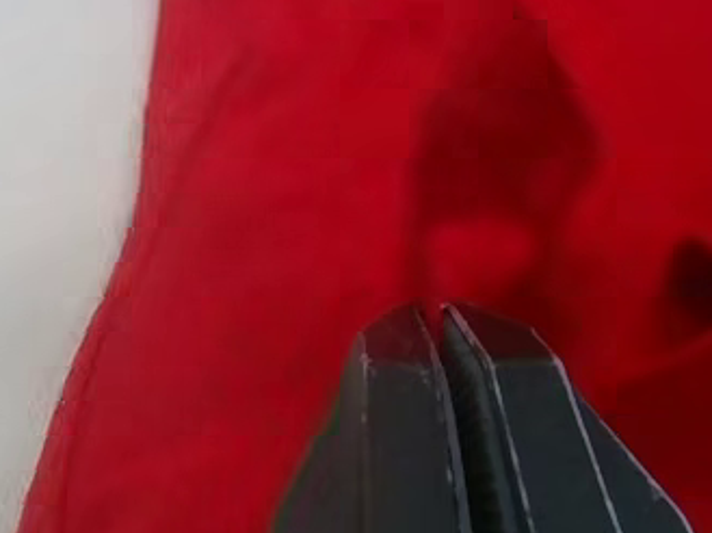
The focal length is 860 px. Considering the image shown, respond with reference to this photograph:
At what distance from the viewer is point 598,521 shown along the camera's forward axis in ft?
0.203

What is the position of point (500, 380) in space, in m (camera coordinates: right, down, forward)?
(0.012, 0.010, 0.072)

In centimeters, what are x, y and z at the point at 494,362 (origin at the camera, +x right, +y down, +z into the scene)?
(1.2, 0.8, 7.4)

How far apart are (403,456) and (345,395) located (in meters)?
0.010

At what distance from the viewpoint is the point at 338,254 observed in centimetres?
11.6

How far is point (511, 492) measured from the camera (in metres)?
0.064

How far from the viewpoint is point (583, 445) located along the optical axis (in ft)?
0.221

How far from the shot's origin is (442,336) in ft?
0.278

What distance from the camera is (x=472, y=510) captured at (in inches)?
2.60

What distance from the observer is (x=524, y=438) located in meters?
0.067

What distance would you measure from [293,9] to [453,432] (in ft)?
0.377

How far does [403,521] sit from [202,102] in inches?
4.25

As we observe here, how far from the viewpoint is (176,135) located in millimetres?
150

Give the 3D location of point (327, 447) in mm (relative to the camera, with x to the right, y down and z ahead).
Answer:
(-2, 15, 70)

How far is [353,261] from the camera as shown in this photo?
0.376 feet

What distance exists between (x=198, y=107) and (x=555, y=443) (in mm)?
105
